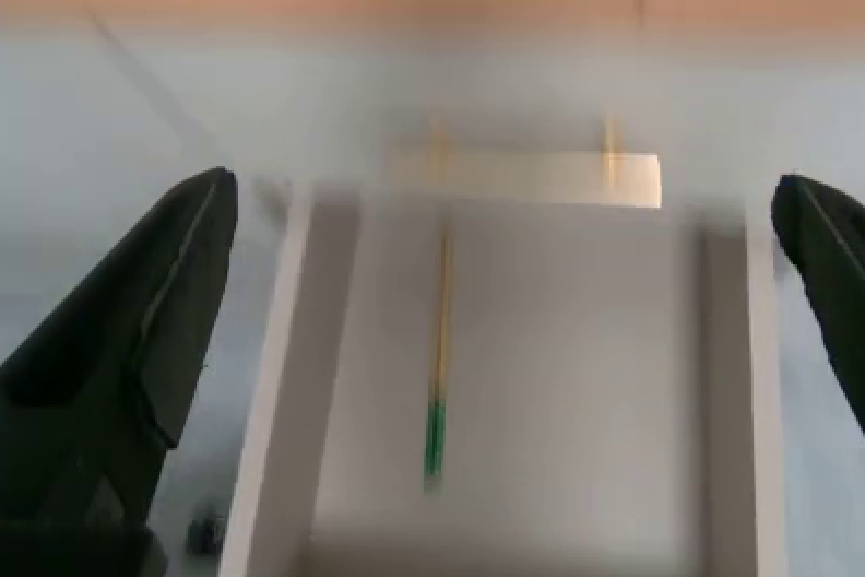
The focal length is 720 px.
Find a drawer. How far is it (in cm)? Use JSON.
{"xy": [608, 488], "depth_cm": 57.8}
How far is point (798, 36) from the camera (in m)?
0.259
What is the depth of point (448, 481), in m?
0.592
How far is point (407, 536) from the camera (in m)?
0.578
